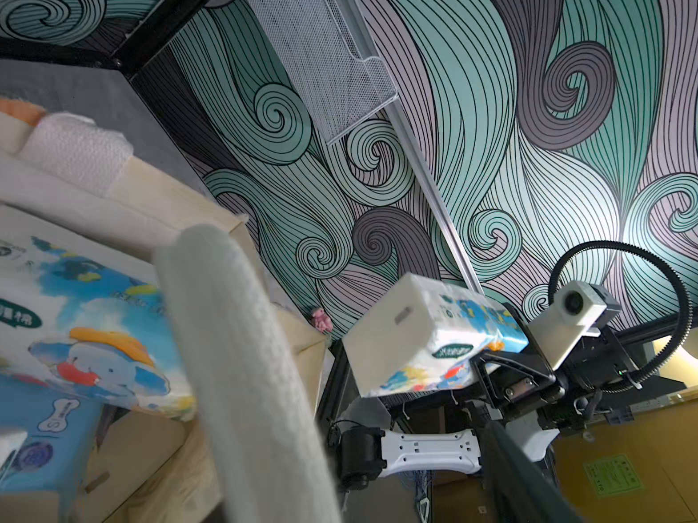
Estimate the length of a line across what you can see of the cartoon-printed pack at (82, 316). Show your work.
True span ≈ 8.8 cm
Edge pixels: (62, 391), (102, 246)
Apparent span = √((102 - 62)² + (391 - 246)²) = 150 px
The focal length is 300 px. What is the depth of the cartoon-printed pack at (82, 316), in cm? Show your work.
Depth = focal length · true span / apparent span = 300 · 8.8 / 150 = 17.6 cm
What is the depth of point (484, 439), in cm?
9.1
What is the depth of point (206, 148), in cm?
64.5
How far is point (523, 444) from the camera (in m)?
0.50
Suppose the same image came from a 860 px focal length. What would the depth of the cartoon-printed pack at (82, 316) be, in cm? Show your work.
Depth = focal length · true span / apparent span = 860 · 8.8 / 150 = 50.5 cm
